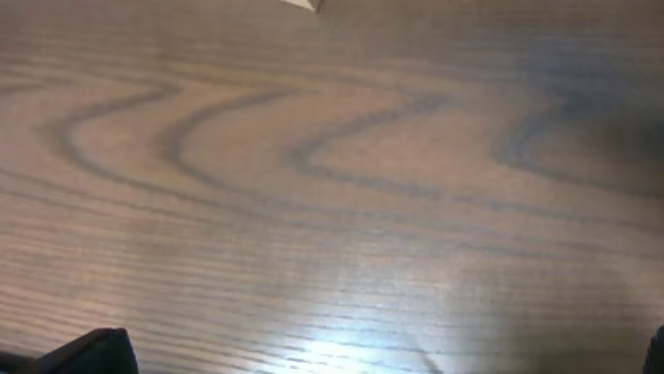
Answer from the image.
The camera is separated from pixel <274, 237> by 35.9 cm.
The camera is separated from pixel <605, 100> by 30.8 cm.
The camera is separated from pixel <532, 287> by 30.6 cm.
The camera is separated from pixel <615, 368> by 28.7 cm.
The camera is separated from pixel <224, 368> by 35.5 cm.
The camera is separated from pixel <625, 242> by 29.4 cm.
